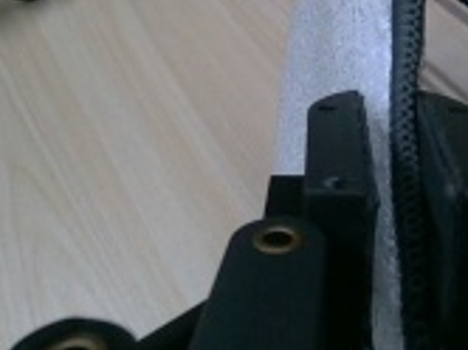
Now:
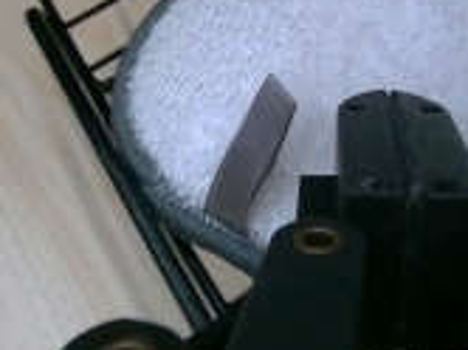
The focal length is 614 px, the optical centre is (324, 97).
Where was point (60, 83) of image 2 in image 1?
out of view
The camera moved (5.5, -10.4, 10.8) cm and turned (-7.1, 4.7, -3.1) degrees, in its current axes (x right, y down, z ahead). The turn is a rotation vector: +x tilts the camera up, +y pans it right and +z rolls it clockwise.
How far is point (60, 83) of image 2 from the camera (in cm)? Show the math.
In image 1: out of view, so can't triangulate
Depth by eye ≈ 18.5 cm
